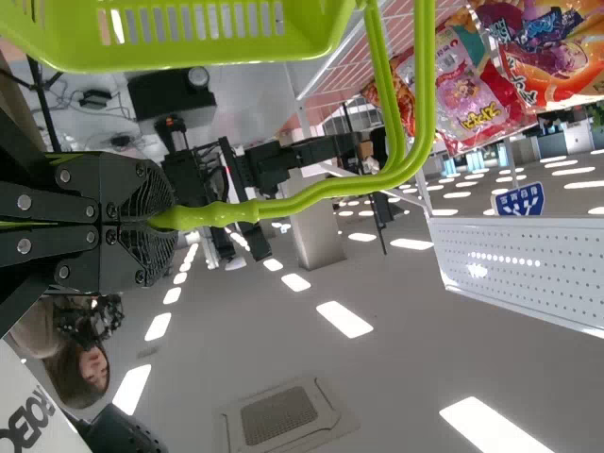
Prompt: Which is farther out, point 508,43 or point 317,404?
Response: Point 317,404.

Prompt: closest to cam between point 510,301 and point 519,30?
Response: Point 519,30.

Prompt: Calculate the distance from point 253,231 to point 317,404. A rough figure will do.
Response: 2522 mm.

Prompt: What's the distance between point 556,260 and point 510,301? A rough figure will do.
Response: 159 mm.

Prompt: How far away from the viewer does point 595,301 sit? A rough figure will do.
Response: 548 mm.

Prompt: depth of point 253,231
A rough figure will do.
Response: 515 mm.

Prompt: Let me know the depth of point 556,260. A rough figure will do.
Response: 590 mm.

